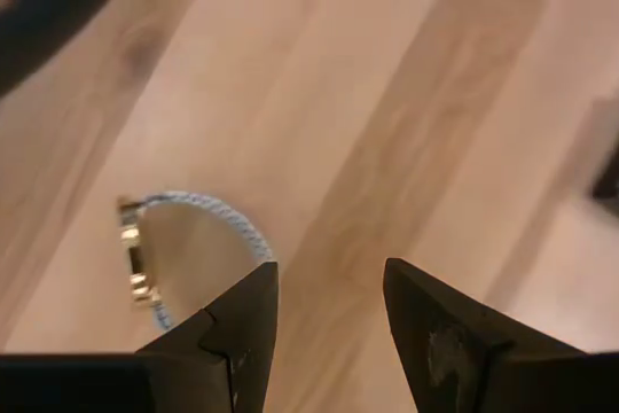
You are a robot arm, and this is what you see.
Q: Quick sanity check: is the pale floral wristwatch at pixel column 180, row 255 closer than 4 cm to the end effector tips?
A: no
